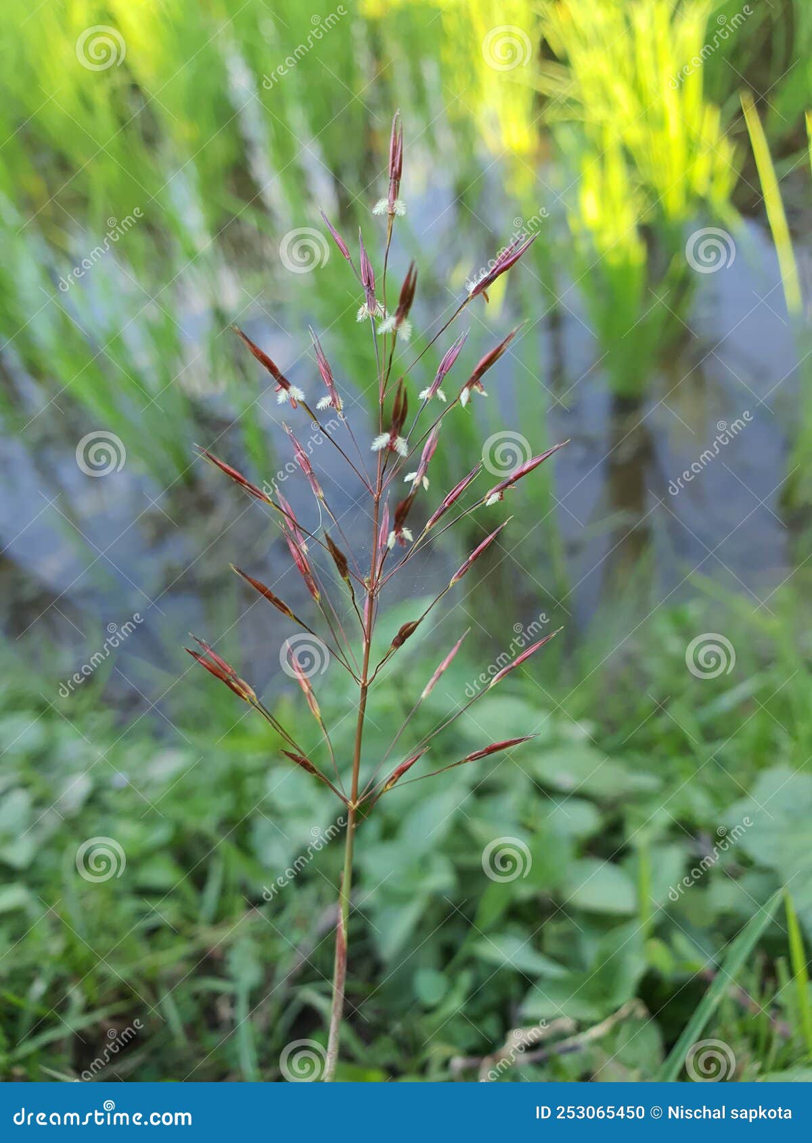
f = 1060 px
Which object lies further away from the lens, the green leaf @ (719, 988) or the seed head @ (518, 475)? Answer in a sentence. From the camera's viewpoint, the farther of the green leaf @ (719, 988) and the seed head @ (518, 475) is the green leaf.
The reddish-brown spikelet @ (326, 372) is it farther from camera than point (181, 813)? No
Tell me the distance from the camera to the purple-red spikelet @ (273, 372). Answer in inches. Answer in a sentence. The z-distance from the camera to the purple-red spikelet @ (273, 372) is 5.0 in.
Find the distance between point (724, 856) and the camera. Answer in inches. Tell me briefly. The distance between the lens and point (724, 856) is 10.1 in.
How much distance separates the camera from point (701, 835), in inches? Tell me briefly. The camera sees point (701, 835) at a depth of 10.3 in.
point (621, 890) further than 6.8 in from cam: Yes
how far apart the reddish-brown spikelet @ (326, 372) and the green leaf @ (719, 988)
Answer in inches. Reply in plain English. Straight-line distance, the reddish-brown spikelet @ (326, 372) to the green leaf @ (719, 988): 6.0 in.
